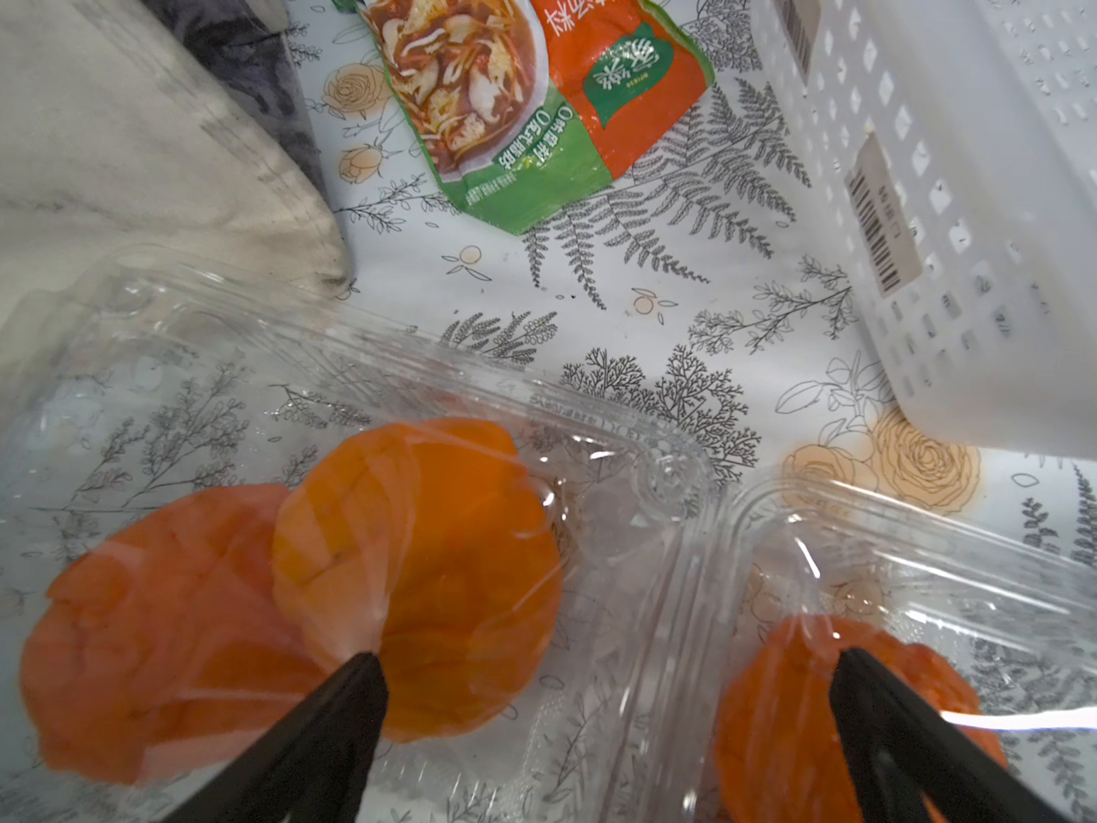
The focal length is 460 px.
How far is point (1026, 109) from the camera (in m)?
0.077
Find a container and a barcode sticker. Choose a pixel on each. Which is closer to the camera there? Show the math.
Container: at (260, 372), depth ≈ 17.5 cm
Barcode sticker: at (886, 232), depth ≈ 13.6 cm
Comparison: 13.6 < 17.5
Closer to the camera: barcode sticker
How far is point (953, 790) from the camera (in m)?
0.064
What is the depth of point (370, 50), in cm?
21.3
